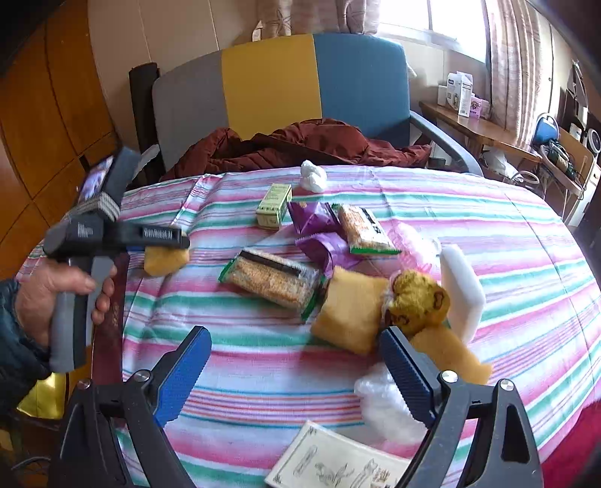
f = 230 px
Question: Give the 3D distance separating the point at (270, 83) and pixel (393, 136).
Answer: approximately 0.540 meters

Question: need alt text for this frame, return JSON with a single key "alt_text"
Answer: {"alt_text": "Wrist-camera view of a gripper facing a table with a striped cloth, scattered with snack packets and sponges, while a hand on the left holds another gripper device."}

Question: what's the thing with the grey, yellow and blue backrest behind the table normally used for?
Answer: It's a seat, used for sitting on.

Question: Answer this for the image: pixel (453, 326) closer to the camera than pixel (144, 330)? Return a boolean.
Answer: true

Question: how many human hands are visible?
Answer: There is one hand visible, at the left.

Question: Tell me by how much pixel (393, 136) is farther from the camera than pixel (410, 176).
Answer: approximately 0.406 meters

